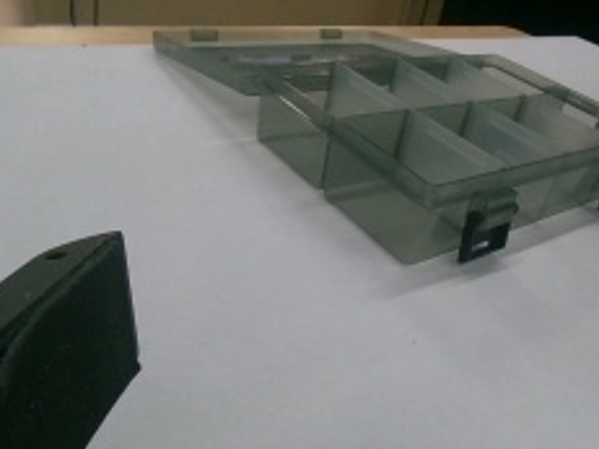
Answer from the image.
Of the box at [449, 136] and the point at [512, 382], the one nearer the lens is the point at [512, 382].
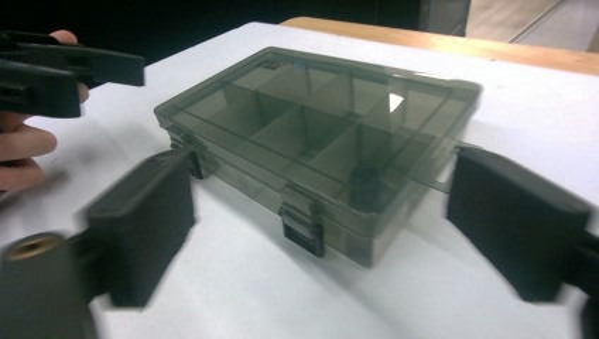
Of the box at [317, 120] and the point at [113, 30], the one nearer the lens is the box at [317, 120].
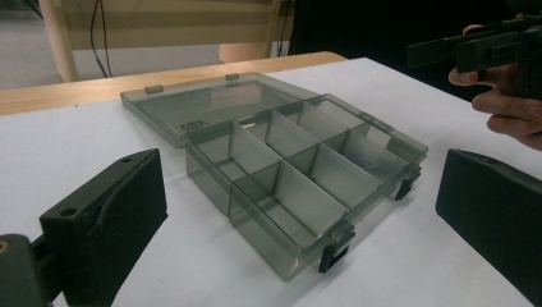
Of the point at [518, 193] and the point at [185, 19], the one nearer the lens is the point at [518, 193].
